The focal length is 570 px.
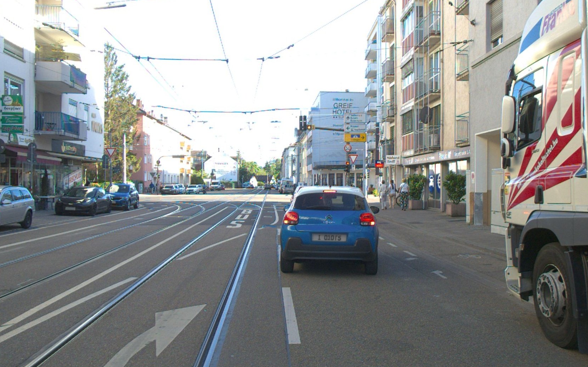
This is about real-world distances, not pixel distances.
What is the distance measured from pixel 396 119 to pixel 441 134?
10.8 metres

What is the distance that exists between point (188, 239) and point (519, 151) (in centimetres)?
1086

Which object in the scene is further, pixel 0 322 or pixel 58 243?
pixel 58 243

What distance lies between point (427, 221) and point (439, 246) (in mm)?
7972

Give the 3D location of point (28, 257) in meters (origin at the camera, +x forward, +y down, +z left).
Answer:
(12.15, 1.49, 5.56)

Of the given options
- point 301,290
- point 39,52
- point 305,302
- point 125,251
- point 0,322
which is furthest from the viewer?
point 39,52

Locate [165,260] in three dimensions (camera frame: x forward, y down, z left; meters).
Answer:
(11.28, 1.44, 2.52)

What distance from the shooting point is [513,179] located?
6.64 meters

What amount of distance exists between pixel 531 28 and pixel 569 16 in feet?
2.96

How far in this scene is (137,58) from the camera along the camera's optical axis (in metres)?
19.6

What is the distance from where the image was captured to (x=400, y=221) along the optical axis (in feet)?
75.9

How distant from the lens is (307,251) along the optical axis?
9.18 m

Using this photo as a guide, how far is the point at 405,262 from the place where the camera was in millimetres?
11407

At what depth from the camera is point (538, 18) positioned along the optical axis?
6.09 meters

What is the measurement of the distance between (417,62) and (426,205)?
766cm

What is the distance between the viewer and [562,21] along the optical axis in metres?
5.48

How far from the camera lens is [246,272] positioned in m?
9.73

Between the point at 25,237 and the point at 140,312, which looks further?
the point at 25,237

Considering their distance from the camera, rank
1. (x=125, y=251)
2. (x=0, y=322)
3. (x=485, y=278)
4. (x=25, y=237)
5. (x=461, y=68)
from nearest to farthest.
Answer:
(x=0, y=322) < (x=485, y=278) < (x=125, y=251) < (x=25, y=237) < (x=461, y=68)

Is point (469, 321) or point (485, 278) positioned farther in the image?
point (485, 278)

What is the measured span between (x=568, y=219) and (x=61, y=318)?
5.45 m

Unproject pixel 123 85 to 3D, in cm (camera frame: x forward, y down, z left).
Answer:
(7905, -1280, 2344)

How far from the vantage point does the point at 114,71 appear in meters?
78.8
